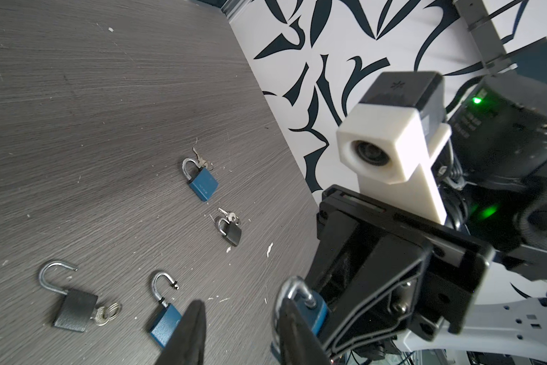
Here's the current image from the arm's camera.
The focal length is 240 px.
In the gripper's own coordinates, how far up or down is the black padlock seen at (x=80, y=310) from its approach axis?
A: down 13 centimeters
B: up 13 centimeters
A
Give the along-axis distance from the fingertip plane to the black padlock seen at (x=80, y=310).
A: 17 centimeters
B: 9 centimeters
B
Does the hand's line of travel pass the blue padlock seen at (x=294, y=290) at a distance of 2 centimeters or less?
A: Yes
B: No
B
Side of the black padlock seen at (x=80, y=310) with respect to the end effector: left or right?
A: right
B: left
B
